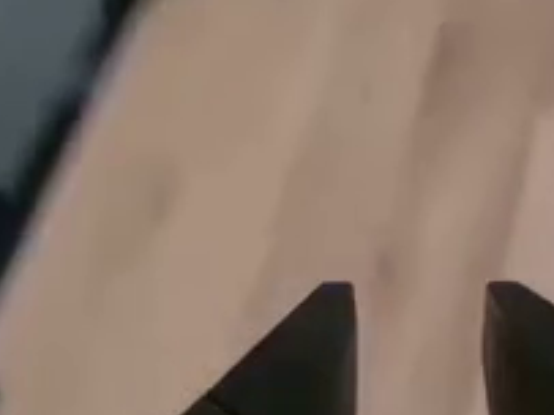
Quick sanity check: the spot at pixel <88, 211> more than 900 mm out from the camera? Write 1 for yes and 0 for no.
0
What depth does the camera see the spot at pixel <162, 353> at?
roughly 338 mm
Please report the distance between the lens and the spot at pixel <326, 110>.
roughly 374 mm
